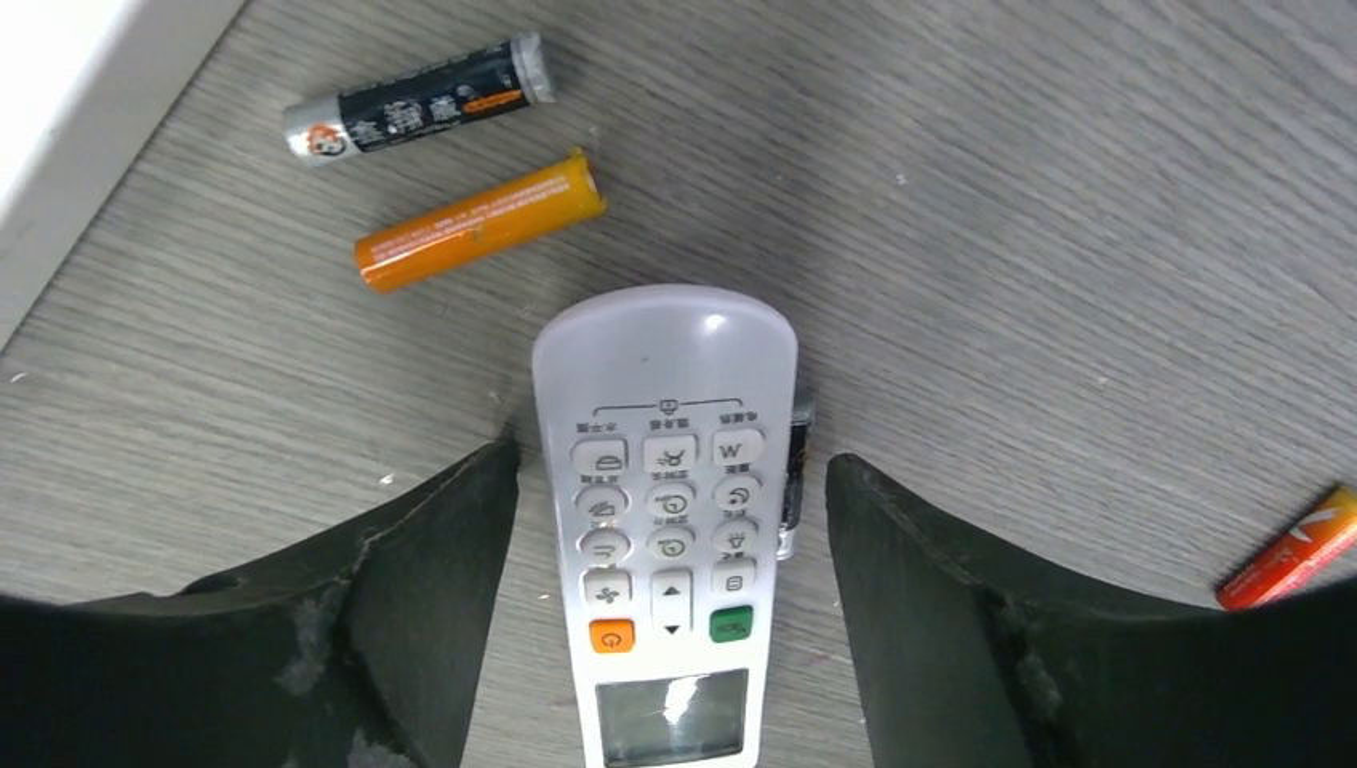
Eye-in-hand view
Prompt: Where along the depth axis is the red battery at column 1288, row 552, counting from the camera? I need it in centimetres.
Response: 18.0

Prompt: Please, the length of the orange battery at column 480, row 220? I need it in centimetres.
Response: 4.3

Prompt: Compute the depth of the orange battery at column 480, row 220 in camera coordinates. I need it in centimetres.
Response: 11.6

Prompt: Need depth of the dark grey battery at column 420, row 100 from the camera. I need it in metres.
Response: 0.106

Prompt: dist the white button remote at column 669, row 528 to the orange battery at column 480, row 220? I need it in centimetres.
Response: 6.7

